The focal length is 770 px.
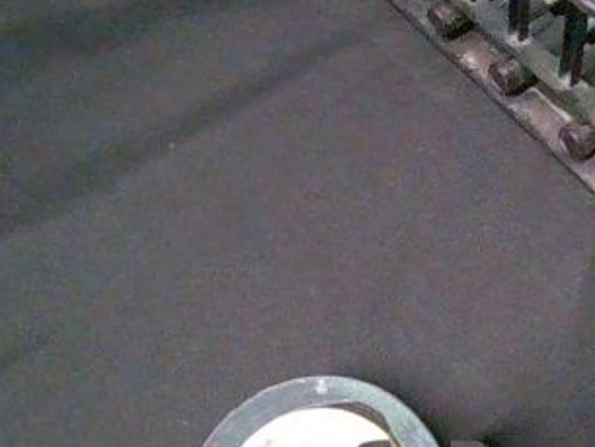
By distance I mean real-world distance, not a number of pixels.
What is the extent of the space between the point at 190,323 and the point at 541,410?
4.01 inches

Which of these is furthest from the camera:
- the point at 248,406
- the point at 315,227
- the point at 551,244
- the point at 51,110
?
the point at 51,110

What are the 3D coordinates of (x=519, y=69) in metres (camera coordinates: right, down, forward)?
(0.069, -0.048, 0.231)

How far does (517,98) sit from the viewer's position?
0.779 feet

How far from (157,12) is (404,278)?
0.149m

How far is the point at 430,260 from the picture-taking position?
0.220 meters

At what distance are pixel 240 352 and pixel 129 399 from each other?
0.033 m

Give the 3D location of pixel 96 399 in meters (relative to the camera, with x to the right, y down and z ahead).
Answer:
(-0.055, 0.049, 0.222)

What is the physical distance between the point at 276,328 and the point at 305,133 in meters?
0.069

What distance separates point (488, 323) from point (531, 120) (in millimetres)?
68

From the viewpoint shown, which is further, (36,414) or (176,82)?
(176,82)

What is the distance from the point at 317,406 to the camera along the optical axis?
0.607 ft

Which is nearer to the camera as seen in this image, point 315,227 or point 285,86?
point 315,227

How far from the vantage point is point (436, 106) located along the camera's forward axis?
24.8cm

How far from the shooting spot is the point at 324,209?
237mm

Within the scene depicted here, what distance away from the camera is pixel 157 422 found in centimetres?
21.4

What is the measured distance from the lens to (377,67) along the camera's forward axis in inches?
10.29

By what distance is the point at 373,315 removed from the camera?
215 mm

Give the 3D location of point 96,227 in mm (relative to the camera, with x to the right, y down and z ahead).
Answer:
(-63, 1, 253)

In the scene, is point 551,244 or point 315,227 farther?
point 315,227

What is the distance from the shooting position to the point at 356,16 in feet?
0.904

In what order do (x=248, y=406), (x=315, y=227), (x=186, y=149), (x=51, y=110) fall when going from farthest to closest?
1. (x=51, y=110)
2. (x=186, y=149)
3. (x=315, y=227)
4. (x=248, y=406)

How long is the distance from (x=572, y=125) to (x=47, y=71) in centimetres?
19.0
